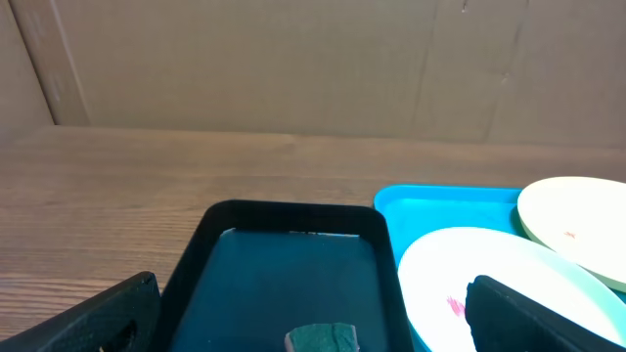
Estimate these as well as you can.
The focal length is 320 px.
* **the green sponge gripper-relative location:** Right 0.00 metres / down 0.13 metres / forward 0.08 metres
